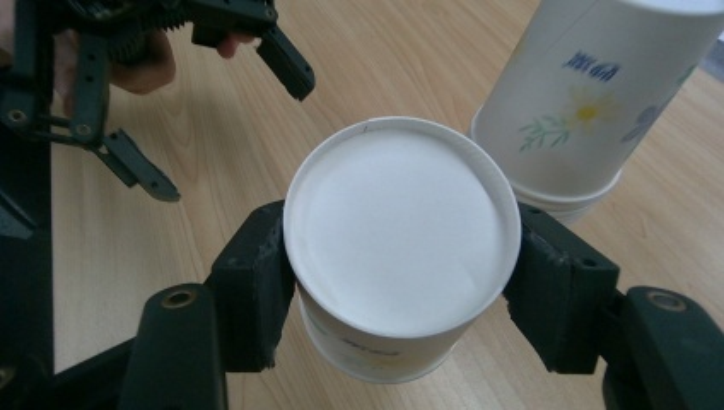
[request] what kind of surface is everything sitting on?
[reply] light wood-grain tabletop
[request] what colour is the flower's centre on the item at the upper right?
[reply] yellow
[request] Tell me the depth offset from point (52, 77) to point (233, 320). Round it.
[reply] roughly -10 centimeters
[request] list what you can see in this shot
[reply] Upside-down paper cups, black gripper jaws, another black gripper at the upper left, and part of a hand.
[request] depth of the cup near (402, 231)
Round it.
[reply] roughly 8 centimeters
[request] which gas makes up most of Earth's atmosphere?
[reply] nitrogen
